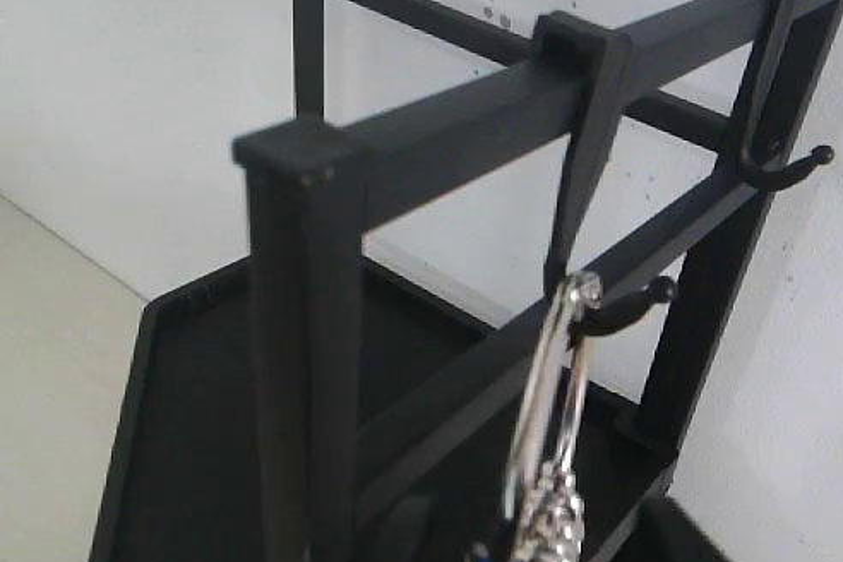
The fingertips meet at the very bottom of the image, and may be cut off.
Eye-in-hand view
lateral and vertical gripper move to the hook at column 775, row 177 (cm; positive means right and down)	[+6, -3]
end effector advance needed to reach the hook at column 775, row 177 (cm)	13
